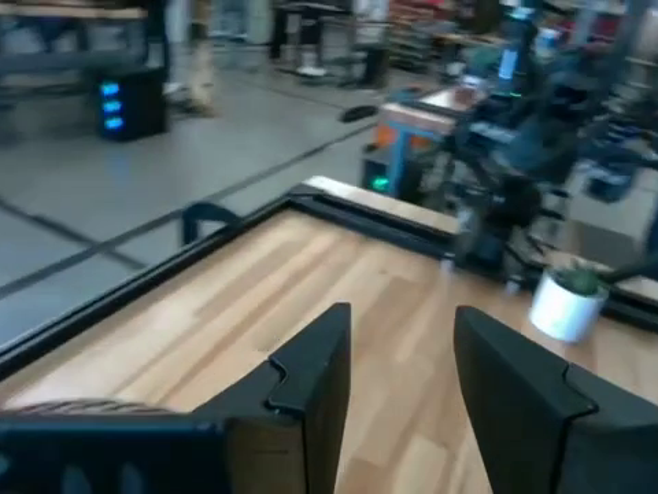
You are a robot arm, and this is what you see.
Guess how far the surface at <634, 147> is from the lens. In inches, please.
The distance between the lens and the surface at <634, 147> is 17.5 inches.
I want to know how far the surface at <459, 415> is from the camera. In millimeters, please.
The surface at <459, 415> lies at roughly 447 millimeters from the camera.
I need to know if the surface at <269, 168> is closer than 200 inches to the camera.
yep
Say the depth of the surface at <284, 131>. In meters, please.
The camera is separated from the surface at <284, 131> by 3.922 meters.
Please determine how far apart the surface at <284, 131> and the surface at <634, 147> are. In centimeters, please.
A string stretched from the surface at <284, 131> to the surface at <634, 147> would measure 366.0 centimeters.
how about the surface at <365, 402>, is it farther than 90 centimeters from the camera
nope
